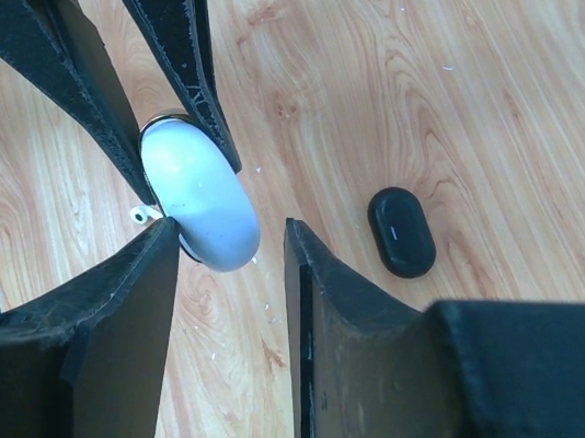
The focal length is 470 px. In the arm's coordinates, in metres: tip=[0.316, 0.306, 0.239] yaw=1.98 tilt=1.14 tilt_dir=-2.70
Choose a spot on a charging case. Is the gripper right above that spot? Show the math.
Charging case: at (201, 195)
Where the gripper would land: (227, 230)
Error right in the image ≈ -0.006 m
Error up in the image ≈ 0.008 m
Image right, in the arm's axes = (cos(yaw), sin(yaw)) = (cos(1.98), sin(1.98)) = (-0.398, 0.917)
Image up, in the arm's axes = (-sin(yaw), cos(yaw)) = (-0.917, -0.398)
Move = error right × image right + error up × image up = -0.006 × (-0.398, 0.917) + 0.008 × (-0.917, -0.398) = (-0.005, -0.009) m
Target = tip + move = (0.316, 0.306) + (-0.005, -0.009) = (0.311, 0.297) m
Length of the move = √((-0.005)² + (-0.009)²) = 0.010 m
Lined up (within 0.02 m)? 0.010 < 0.02, so yes
